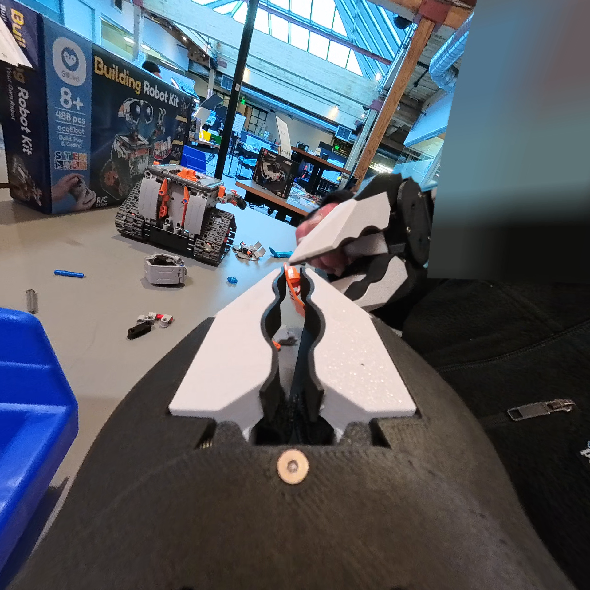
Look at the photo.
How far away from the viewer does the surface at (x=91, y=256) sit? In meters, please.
0.313 meters
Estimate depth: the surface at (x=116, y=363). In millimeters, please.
208 millimeters
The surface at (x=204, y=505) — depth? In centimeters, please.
4.4 centimeters
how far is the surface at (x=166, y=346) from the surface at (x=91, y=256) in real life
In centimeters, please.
18.2 centimeters
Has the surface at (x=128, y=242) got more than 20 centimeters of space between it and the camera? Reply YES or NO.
YES
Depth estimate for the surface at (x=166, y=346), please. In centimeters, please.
24.0 centimeters
